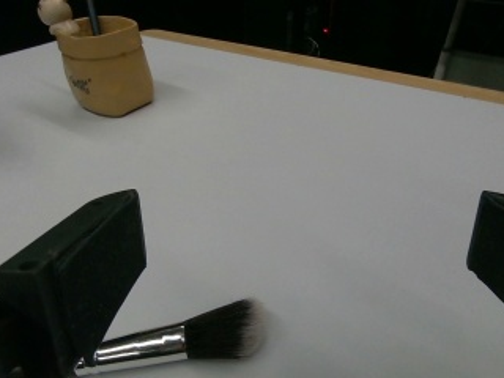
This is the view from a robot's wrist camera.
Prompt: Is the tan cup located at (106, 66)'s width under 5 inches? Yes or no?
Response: Yes.

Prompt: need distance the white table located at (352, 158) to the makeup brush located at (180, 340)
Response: Around 7.3 inches, point to point.

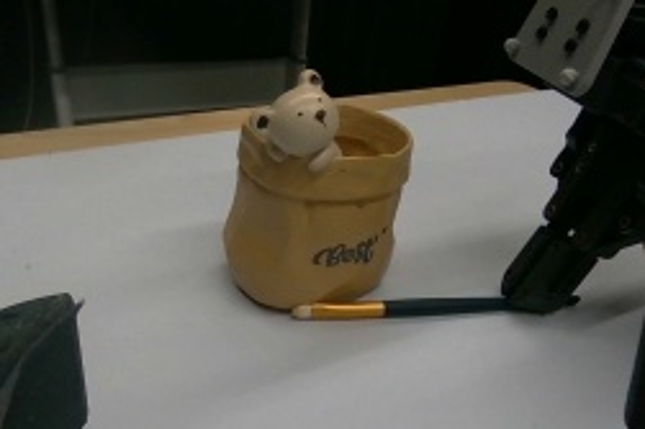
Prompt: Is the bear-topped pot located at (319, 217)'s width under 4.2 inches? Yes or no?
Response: Yes.

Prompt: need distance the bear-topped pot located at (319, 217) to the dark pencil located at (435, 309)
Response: Around 3.1 inches, point to point.

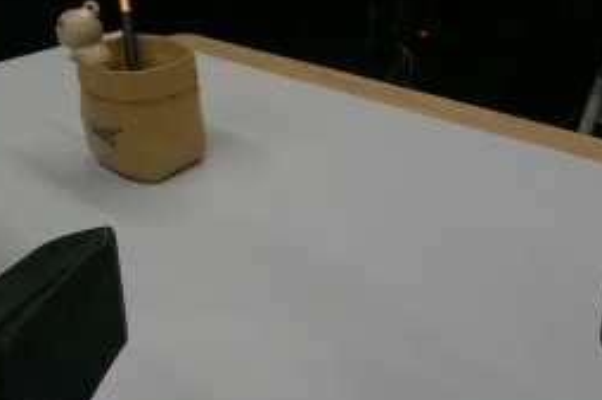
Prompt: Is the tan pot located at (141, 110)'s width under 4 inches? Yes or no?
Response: Yes.

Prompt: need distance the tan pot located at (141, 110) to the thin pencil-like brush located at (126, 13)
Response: Around 3.2 inches, point to point.

